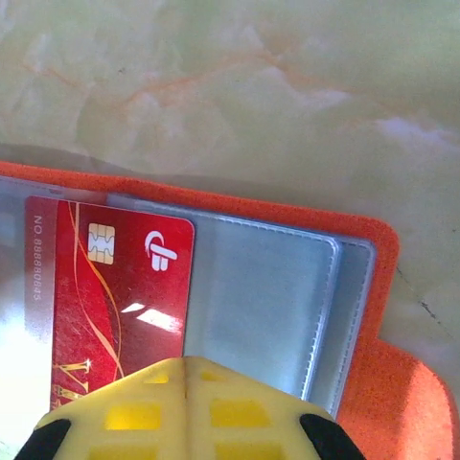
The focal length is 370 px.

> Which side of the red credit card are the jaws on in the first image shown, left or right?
right
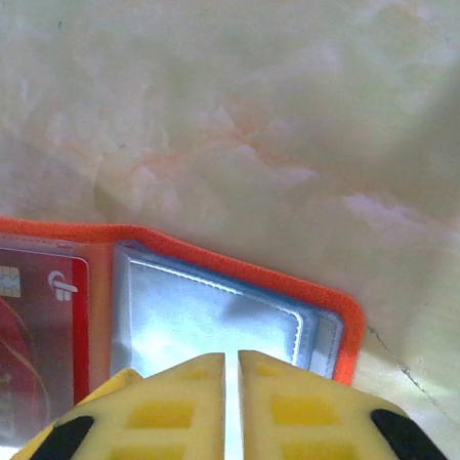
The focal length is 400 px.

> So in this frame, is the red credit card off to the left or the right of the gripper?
left
